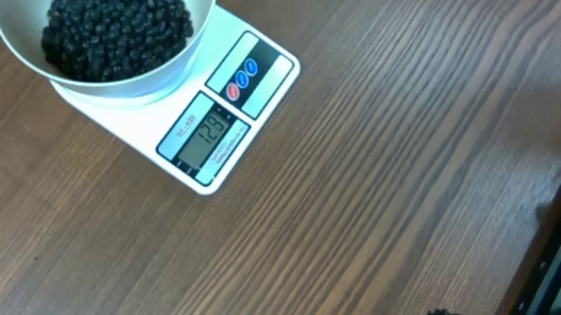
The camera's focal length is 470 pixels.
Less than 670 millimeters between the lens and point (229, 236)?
Yes.
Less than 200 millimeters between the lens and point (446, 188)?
No.
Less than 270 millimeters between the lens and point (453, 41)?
No.
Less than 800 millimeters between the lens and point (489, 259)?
Yes.
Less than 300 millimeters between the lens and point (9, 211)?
No.
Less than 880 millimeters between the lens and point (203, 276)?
Yes.
